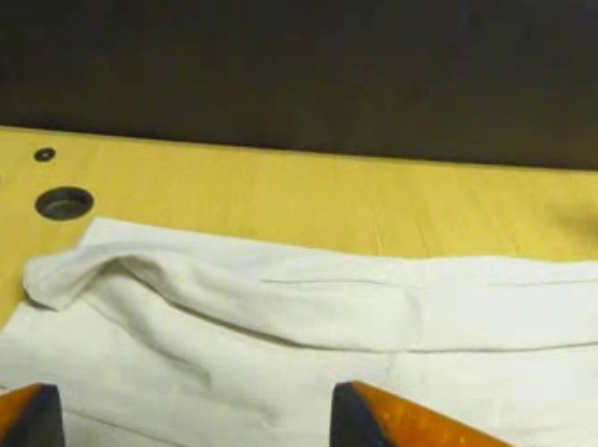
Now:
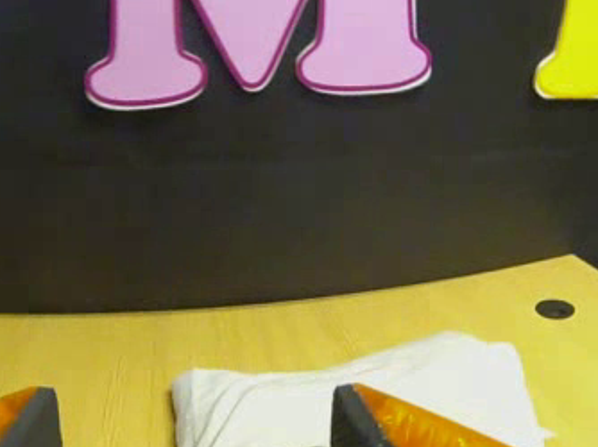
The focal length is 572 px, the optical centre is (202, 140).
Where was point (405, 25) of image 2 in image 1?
out of view
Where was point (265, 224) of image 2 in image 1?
[573, 77]
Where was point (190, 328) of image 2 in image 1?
[439, 186]
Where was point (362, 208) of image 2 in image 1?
out of view
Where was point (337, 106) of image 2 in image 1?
out of view
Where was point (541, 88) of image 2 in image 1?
out of view
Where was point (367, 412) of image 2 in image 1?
on the gripper
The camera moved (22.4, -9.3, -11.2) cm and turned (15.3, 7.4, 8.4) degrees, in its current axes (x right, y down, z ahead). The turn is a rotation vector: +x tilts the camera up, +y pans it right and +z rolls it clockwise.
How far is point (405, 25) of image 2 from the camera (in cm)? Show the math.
In image 1: out of view, so can't triangulate
Depth ≈ 54.8 cm
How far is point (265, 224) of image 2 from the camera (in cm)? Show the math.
In image 1: (573, 77)
Lens distortion: too large to triangulate
Depth ≈ 64.1 cm
